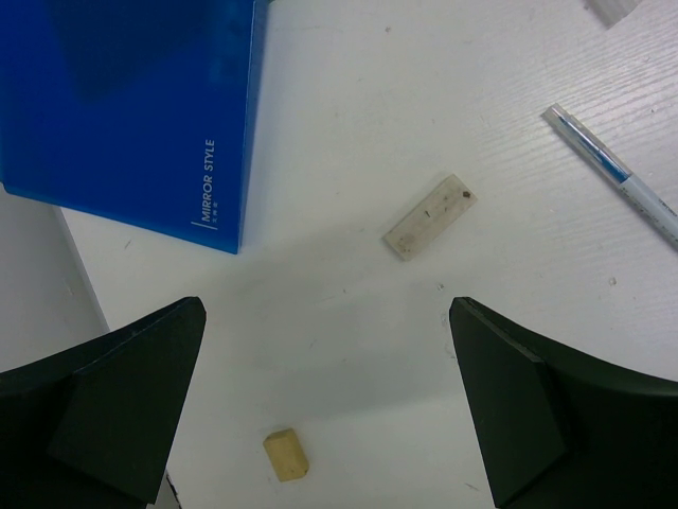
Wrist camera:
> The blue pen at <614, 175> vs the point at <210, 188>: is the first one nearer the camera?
Yes.
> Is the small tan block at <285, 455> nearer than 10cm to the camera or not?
No.
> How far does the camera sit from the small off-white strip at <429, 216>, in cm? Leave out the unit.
23.5
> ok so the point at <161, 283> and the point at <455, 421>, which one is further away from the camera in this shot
point at <161, 283>
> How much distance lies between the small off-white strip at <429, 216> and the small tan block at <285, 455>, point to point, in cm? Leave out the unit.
19.4
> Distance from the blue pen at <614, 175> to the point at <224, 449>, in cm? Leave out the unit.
32.1
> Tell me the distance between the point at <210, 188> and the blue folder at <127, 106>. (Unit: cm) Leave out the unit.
8.9
